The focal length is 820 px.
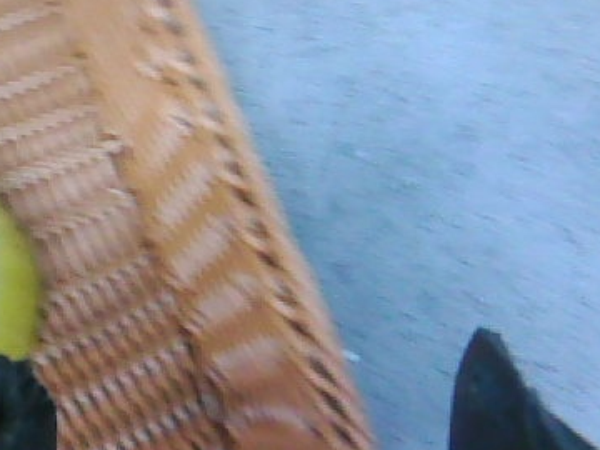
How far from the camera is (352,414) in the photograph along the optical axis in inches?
9.35

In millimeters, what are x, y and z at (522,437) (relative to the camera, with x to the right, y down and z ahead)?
(26, 25, 96)

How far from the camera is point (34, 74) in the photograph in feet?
1.041

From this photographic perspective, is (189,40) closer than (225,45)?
Yes

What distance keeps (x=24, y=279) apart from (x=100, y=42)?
9.3cm

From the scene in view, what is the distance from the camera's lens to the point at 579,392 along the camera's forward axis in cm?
30.8

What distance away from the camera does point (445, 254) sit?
32.0cm

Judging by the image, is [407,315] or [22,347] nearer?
[22,347]

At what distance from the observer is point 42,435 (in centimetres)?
10.3

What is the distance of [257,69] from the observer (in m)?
0.338

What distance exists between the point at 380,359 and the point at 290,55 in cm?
13.0

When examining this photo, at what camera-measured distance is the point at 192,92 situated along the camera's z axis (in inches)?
10.16

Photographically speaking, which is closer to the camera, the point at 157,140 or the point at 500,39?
the point at 157,140

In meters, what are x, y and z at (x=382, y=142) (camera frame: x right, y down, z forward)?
(0.033, -0.033, 0.332)

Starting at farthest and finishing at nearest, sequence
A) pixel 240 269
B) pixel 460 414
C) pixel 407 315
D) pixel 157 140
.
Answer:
pixel 407 315
pixel 157 140
pixel 240 269
pixel 460 414

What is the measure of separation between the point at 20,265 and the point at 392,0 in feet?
0.622

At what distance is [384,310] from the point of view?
0.313 metres

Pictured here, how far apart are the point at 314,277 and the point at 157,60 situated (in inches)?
4.00

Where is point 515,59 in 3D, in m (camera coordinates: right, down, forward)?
(0.089, -0.069, 0.345)

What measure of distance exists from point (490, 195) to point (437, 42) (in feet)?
0.228

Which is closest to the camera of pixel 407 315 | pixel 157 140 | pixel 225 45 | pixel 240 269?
pixel 240 269

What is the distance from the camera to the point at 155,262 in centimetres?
30.0

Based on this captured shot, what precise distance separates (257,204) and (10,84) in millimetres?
127
